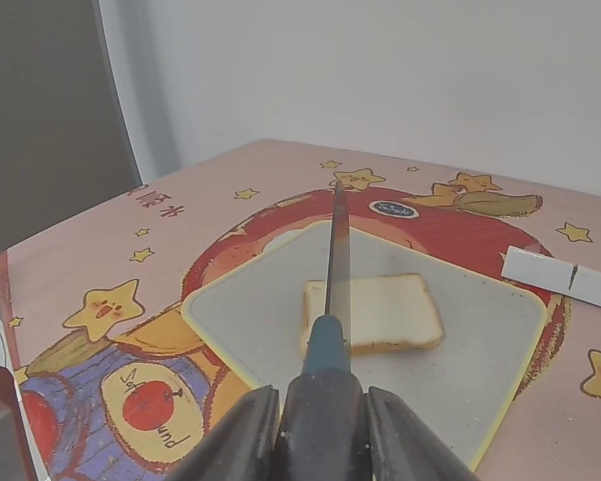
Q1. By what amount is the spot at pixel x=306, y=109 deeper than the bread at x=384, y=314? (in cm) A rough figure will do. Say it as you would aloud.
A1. forty-one centimetres

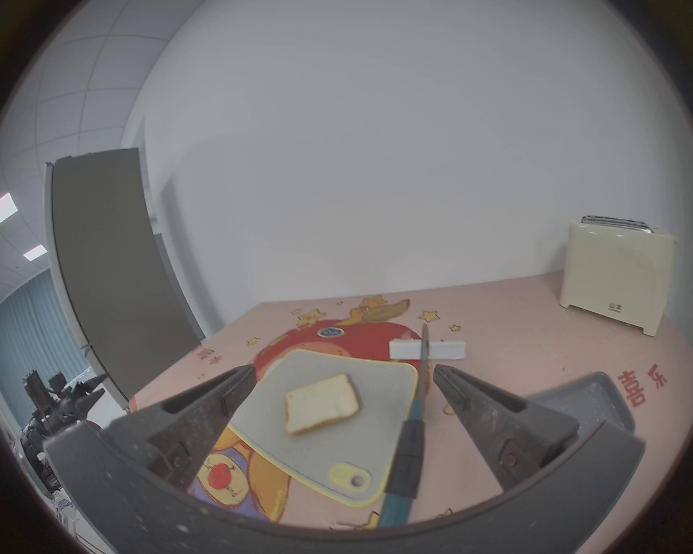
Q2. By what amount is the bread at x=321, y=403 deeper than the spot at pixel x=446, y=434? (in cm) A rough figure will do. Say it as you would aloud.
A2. eight centimetres

